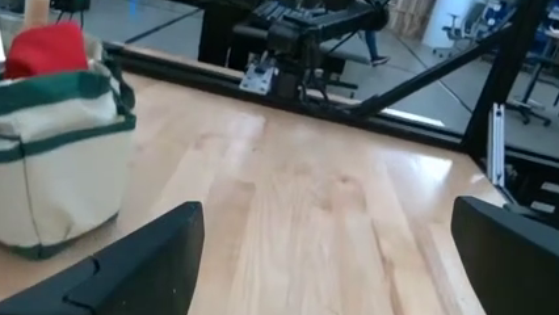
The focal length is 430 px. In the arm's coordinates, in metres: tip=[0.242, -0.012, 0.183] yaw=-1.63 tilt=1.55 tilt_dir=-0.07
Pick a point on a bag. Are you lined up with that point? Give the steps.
Bag: at (0, 155)
Going straight down, the gripper lands: below the picture
Error right in the picture ≈ -0.172 m
Error up in the picture ≈ 0.146 m
Picture right, in the arm's axes = (cos(yaw), sin(yaw)) = (cos(-1.63), sin(-1.63)) = (-0.059, -0.998)
Picture up, in the arm's axes = (-sin(yaw), cos(yaw)) = (0.998, -0.059)
Move = error right * picture right + error up * picture up = -0.172 * (-0.059, -0.998) + 0.146 * (0.998, -0.059) = (0.156, 0.163) m
Target = tip + move = (0.242, -0.012) + (0.156, 0.163) = (0.398, 0.151) m
Distance to move = sqrt(0.156^2 + 0.163^2) = 0.226 m
Lined up (within 0.02 m)? 0.226 >= 0.02, so no
